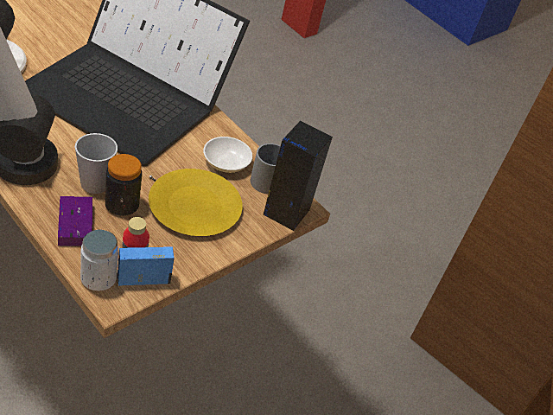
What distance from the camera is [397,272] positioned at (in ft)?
8.154

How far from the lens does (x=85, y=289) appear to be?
1.371 m

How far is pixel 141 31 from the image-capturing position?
1.785m

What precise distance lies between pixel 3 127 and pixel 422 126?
6.364 ft

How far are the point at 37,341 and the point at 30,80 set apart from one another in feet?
2.388

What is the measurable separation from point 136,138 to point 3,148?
285mm

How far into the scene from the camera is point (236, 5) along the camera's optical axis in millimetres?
3398

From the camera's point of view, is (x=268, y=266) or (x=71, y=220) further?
(x=268, y=266)

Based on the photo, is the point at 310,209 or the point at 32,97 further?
the point at 310,209

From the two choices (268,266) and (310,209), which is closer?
(310,209)

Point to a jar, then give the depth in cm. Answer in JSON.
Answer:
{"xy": [98, 260], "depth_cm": 131.4}

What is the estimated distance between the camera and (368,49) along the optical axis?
335.1 centimetres

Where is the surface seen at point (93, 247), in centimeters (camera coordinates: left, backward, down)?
(30.2, -131.0, 6.6)

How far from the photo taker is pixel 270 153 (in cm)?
162.9

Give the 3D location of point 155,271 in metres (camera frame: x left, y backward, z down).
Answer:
(0.210, -1.379, 0.111)

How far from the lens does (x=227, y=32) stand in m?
1.710

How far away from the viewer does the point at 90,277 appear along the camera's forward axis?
1344mm

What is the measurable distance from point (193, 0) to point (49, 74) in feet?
1.168
